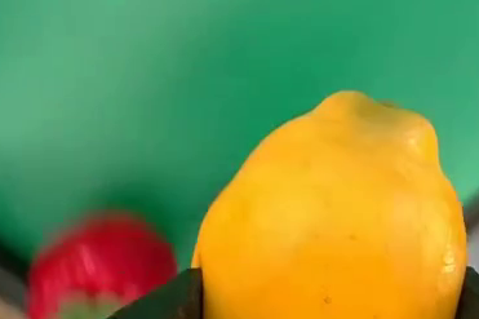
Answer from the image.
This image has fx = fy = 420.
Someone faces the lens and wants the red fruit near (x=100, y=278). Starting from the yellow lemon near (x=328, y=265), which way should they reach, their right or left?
Right
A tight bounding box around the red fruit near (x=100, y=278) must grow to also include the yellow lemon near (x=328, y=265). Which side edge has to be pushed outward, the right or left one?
Right
